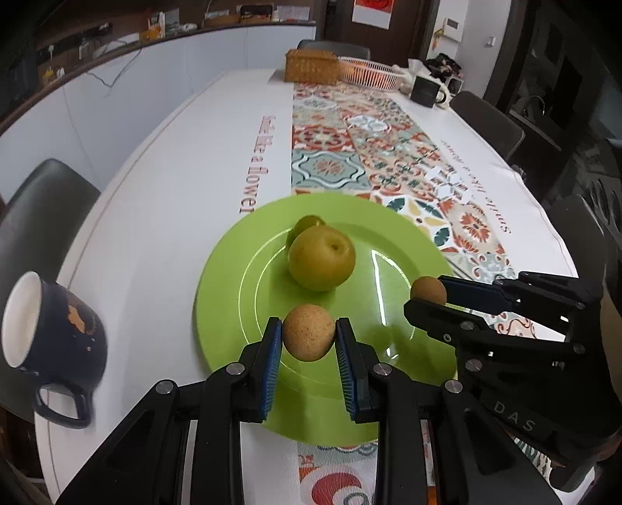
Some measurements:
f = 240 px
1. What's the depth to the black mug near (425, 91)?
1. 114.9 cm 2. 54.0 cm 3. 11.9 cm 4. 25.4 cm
2
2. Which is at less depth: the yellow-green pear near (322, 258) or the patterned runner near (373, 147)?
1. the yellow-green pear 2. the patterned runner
1
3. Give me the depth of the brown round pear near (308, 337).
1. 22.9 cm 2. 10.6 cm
2
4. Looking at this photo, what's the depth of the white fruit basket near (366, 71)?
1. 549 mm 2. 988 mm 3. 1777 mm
1
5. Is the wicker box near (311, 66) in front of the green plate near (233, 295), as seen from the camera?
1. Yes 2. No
2
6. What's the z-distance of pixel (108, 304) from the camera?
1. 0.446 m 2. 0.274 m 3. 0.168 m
3
